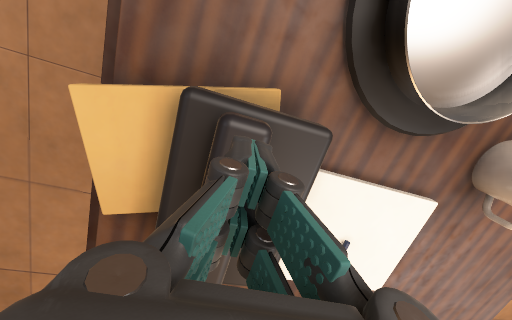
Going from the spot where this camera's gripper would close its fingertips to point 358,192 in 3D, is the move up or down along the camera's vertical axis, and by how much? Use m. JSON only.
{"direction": "down", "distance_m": 0.037}

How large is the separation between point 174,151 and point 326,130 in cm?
17.3

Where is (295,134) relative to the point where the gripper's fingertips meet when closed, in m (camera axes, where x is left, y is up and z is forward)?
(-0.053, 0.044, 0.115)

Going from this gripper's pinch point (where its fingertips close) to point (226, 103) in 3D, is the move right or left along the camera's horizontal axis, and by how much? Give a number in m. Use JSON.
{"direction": "left", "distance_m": 0.022}

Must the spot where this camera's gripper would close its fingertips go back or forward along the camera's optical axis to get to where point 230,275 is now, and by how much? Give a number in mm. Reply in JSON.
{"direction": "forward", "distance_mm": 179}

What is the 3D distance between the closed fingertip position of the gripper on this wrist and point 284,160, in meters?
0.132

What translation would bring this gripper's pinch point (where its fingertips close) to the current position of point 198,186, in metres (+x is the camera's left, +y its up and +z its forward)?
(0.058, -0.015, 0.122)

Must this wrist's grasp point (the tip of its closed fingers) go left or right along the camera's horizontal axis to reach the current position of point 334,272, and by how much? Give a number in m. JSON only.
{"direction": "right", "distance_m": 0.029}

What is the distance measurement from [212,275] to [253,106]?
202mm

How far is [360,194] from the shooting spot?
1.152 ft

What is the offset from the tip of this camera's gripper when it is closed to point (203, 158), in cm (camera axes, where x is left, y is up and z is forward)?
(5.0, 1.7, 11.0)

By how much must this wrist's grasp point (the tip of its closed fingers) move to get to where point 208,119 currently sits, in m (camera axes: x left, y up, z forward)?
(0.041, 0.057, 0.096)

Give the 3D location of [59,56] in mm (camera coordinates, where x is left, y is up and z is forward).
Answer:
(819, 432, 900)

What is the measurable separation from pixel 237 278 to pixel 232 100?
0.248m

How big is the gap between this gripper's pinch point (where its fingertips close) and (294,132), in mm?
133

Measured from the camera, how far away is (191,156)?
9.27 inches

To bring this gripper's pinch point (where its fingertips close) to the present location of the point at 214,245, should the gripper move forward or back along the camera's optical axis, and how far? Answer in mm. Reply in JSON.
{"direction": "back", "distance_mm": 42}

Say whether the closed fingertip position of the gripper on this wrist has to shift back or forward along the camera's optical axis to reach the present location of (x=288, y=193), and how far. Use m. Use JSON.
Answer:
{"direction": "back", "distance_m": 0.048}

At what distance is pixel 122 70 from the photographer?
258mm

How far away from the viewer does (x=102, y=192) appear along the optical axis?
283 millimetres
